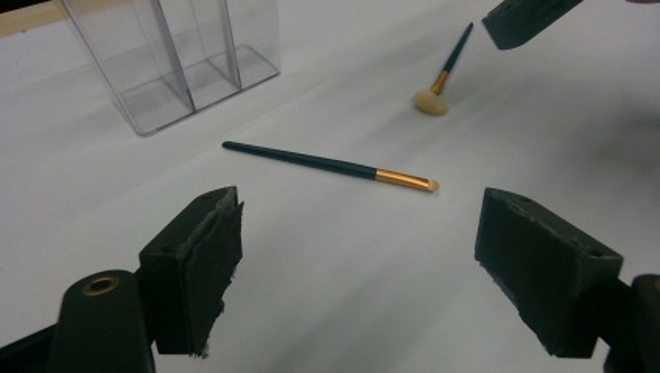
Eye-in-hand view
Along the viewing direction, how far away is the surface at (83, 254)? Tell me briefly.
190 millimeters from the camera.
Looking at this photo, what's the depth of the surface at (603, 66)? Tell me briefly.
Roughly 334 millimeters from the viewpoint.
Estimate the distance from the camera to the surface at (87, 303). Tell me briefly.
About 58 millimeters from the camera.
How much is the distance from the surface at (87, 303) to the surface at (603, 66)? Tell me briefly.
The distance is about 441 millimeters.
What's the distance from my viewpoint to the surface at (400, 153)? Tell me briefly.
250 millimeters or so.
